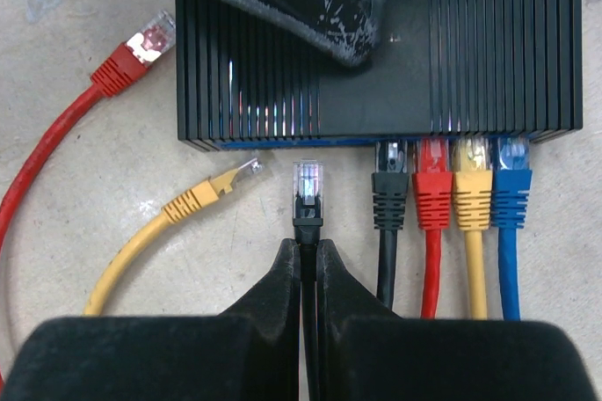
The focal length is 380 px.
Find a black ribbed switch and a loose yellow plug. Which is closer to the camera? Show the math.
Black ribbed switch: at (461, 69), depth ≈ 12.8 cm
Loose yellow plug: at (228, 178), depth ≈ 14.8 cm
Compare the depths: 12.8 < 14.8
Closer: black ribbed switch
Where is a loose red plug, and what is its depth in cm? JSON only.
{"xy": [141, 47], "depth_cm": 15.0}
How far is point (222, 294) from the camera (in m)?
0.162
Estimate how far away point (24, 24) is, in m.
0.165
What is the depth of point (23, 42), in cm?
16.5
